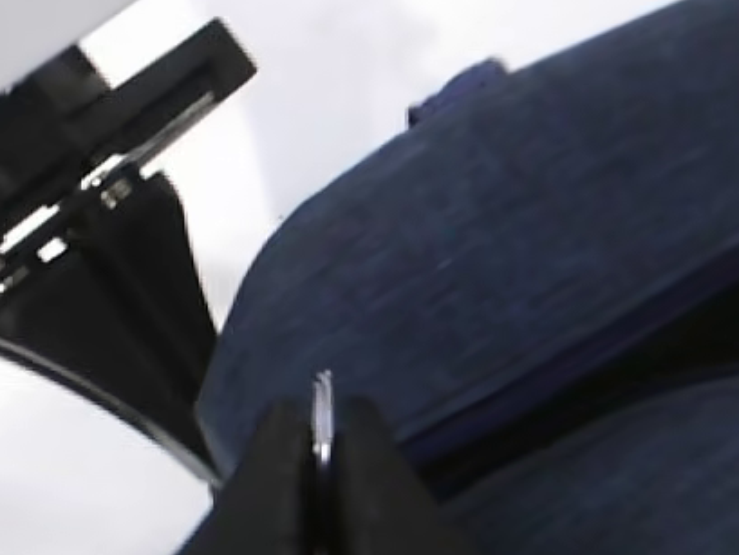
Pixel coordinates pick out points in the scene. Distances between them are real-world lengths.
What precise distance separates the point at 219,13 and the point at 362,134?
0.325 ft

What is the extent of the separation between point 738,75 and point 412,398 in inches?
3.02

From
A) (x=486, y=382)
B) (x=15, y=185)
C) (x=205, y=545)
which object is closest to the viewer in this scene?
(x=205, y=545)

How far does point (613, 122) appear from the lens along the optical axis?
150 mm

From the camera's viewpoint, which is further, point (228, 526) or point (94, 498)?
point (94, 498)

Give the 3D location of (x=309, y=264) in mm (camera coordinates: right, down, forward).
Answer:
(-10, -2, 151)

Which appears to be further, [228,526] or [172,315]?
[172,315]

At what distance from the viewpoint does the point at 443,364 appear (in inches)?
5.47

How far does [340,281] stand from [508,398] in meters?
0.033

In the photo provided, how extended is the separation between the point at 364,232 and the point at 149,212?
0.244 feet

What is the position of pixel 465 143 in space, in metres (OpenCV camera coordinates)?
(0.016, -0.023, 0.153)

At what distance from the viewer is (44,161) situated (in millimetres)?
183

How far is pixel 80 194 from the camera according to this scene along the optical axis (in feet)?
0.661

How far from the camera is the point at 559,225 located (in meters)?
0.145

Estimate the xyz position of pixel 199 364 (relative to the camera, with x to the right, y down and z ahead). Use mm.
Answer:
(-42, 21, 216)

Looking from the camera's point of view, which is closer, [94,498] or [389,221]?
[389,221]

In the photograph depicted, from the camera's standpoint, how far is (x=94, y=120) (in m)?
0.196

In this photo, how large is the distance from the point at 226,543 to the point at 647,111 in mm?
104

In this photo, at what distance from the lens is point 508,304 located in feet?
0.465

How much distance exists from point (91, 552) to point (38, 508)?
0.026 meters

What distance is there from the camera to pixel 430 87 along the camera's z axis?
1.325 feet

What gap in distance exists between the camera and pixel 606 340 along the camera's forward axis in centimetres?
13.9

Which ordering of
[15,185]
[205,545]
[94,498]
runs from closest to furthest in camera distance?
1. [205,545]
2. [15,185]
3. [94,498]
